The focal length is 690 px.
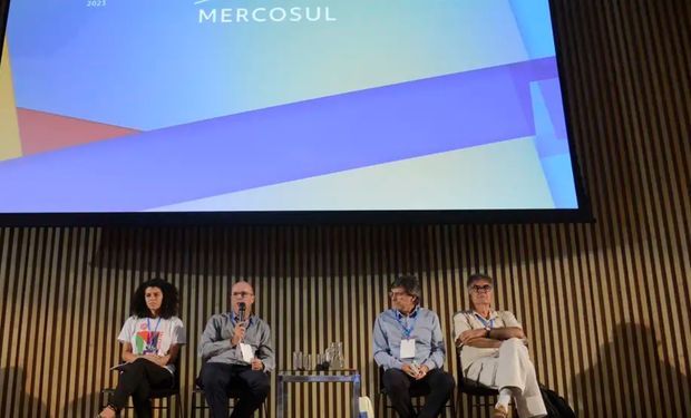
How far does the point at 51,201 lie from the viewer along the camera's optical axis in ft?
15.2

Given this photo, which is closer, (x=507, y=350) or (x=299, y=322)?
(x=507, y=350)

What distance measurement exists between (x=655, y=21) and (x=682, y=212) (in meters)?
1.74

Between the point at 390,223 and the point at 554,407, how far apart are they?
153cm

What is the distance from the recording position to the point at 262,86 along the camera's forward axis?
16.2 ft

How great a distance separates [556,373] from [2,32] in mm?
4885

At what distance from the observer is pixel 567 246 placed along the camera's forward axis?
17.9 feet

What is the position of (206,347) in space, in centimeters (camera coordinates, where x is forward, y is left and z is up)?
(430, 87, -87)

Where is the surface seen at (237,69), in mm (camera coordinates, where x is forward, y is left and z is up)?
(4969, 779, 1009)

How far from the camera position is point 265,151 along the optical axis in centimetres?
475

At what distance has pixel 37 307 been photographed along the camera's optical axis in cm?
532

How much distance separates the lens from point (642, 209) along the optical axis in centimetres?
548

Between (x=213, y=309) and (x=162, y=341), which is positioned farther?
(x=213, y=309)

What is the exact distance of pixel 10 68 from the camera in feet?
16.5

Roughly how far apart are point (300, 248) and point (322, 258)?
0.65 ft

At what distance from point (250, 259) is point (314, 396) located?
3.88 feet

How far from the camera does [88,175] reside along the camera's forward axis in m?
4.71

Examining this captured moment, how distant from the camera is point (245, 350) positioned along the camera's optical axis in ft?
13.9

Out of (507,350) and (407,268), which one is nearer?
(507,350)

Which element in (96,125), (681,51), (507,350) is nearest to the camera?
(507,350)

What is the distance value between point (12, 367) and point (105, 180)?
1.72 m

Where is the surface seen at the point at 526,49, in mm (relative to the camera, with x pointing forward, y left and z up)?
(5125, -1353, 1190)

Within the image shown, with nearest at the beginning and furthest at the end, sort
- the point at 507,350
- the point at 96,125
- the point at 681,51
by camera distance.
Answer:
the point at 507,350, the point at 96,125, the point at 681,51
